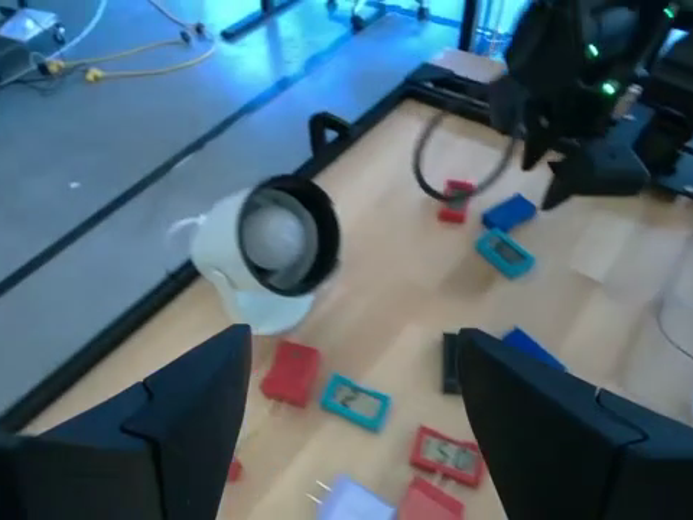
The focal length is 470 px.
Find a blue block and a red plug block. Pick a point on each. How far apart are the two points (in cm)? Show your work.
Blue block: pixel (511, 214), depth ~ 58.9 cm
Red plug block: pixel (286, 384), depth ~ 46.1 cm
Offset in the image plane ~ 33.3 cm
Depth offset = 58.9 - 46.1 = 12.8 cm
Straight-line distance = sqrt(offset in the image plane**2 + depth offset**2) = sqrt(33.3**2 + 12.8**2) = 35.7 cm
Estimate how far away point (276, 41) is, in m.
2.764
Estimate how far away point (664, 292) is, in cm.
51.2
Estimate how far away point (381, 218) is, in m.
0.623
